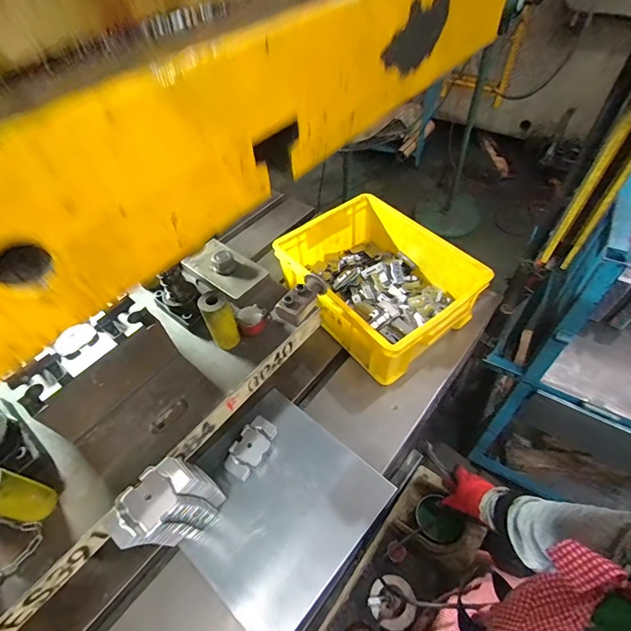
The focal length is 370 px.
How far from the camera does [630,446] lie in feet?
2.983

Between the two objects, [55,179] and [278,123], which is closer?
[55,179]

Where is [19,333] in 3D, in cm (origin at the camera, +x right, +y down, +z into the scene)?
(-13.2, 0.8, 16.5)

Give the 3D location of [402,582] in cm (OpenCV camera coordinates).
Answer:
(13.7, 42.2, 58.7)

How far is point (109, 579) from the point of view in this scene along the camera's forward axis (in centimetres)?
51.7

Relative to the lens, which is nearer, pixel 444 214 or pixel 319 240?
pixel 319 240

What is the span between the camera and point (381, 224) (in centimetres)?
84.1

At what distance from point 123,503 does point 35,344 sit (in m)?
0.311

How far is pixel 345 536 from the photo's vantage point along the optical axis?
1.786ft

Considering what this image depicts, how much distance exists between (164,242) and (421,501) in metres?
0.652

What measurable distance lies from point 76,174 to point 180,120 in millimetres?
53

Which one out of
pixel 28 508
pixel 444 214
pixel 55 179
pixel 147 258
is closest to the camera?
pixel 55 179

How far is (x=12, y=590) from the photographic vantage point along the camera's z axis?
404mm

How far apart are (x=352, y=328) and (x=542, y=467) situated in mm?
1150

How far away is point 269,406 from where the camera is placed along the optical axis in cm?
64.8

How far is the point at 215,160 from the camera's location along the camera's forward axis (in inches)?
7.90

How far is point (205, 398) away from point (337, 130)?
408mm

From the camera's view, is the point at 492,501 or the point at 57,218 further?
the point at 492,501

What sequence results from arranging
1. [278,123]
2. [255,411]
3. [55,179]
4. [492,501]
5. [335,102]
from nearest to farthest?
[55,179] < [278,123] < [335,102] < [492,501] < [255,411]

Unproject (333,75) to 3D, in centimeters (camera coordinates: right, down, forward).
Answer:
(1.1, -15.6, 24.1)

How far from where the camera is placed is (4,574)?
16.17 inches

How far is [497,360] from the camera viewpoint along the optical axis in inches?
39.84

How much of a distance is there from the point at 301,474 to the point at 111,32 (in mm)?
572
